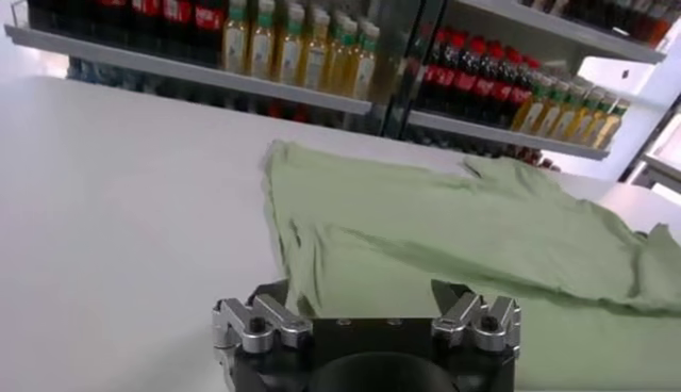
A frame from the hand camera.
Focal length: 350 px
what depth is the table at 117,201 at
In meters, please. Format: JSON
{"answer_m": 0.295}
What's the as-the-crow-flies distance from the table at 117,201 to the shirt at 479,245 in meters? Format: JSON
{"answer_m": 0.355}
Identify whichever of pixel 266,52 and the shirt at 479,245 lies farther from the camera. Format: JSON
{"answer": "pixel 266,52"}
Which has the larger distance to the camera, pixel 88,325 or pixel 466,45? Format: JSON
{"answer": "pixel 466,45"}
